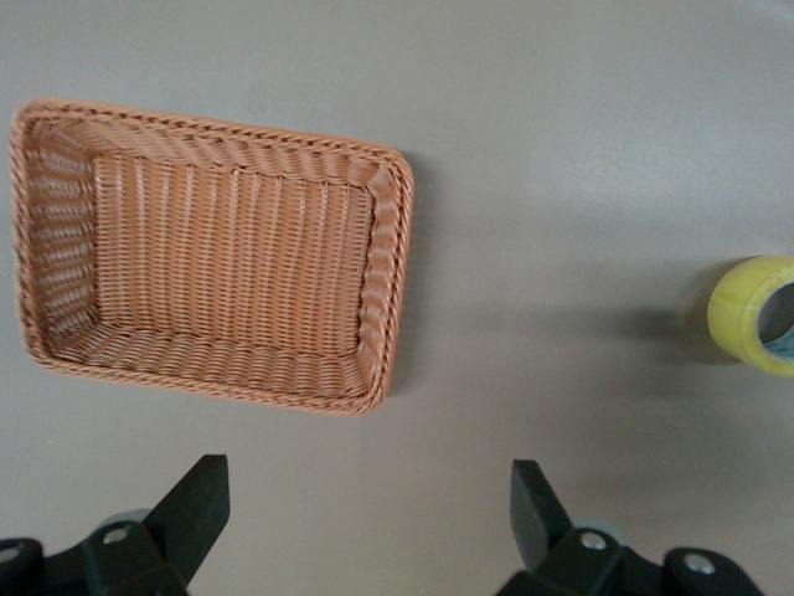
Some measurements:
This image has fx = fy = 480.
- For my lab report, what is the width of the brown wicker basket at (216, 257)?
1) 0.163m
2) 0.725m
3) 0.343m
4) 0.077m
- 3)
